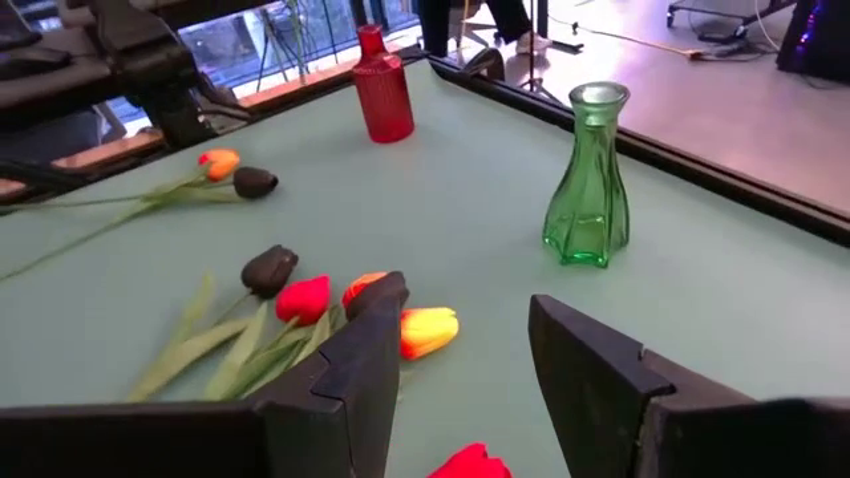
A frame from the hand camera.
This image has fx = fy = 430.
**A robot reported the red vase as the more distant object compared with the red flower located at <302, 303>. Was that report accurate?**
yes

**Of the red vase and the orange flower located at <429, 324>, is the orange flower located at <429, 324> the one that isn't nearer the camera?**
no

